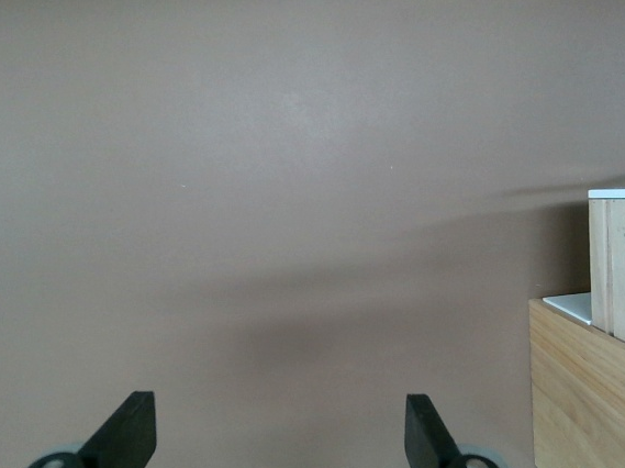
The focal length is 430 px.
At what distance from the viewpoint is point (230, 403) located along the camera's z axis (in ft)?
1.979

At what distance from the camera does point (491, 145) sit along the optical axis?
564 millimetres

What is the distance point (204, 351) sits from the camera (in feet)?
1.946

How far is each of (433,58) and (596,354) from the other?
1.303 feet

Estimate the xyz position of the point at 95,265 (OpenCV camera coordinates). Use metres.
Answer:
(-0.298, 0.043, 0.576)

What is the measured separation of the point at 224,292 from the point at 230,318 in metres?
0.037

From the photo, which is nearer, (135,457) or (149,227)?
(135,457)

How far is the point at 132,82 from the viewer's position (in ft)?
1.792

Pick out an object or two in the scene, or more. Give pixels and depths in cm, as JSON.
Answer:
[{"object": "cabinet", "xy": [591, 403], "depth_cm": 47.1}]

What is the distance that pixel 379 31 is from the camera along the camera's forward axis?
54.3cm

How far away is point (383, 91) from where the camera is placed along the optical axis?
553 millimetres

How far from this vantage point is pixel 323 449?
24.16 inches

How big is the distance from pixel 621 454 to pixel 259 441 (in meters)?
0.438

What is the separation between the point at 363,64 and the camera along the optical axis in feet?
1.798

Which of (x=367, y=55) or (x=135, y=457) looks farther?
(x=367, y=55)

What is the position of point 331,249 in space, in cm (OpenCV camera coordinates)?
(2.5, 2.2, 57.8)

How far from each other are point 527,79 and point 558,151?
102mm

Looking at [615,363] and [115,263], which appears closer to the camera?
[615,363]
